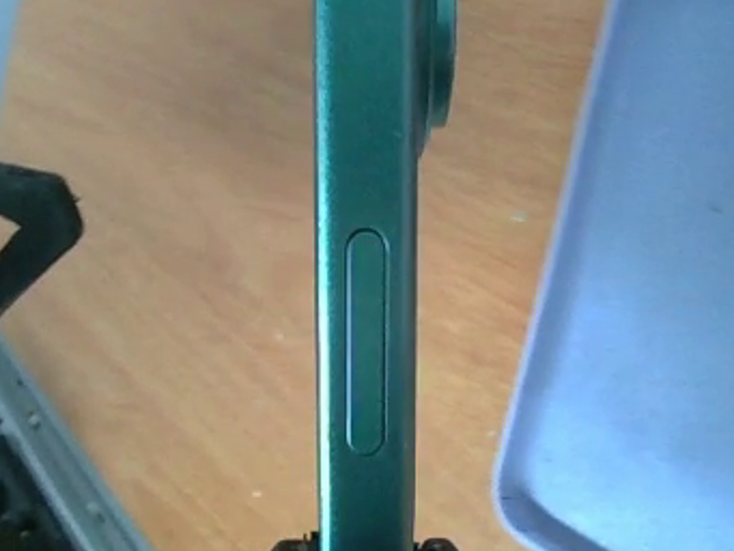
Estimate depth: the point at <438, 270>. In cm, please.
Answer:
Looks like 25.8 centimeters.
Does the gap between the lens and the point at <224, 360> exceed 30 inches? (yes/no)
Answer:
No.
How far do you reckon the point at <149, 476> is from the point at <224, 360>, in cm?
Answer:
About 8.1 centimeters.
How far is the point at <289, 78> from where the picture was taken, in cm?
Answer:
About 32.3 centimeters.
